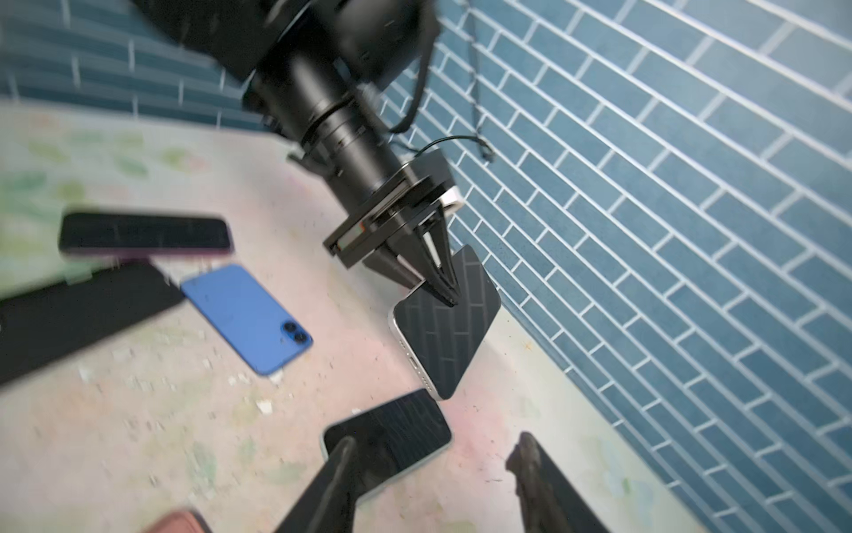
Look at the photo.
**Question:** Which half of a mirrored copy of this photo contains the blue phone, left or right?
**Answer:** right

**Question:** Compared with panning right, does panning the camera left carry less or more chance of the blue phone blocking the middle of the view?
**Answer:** more

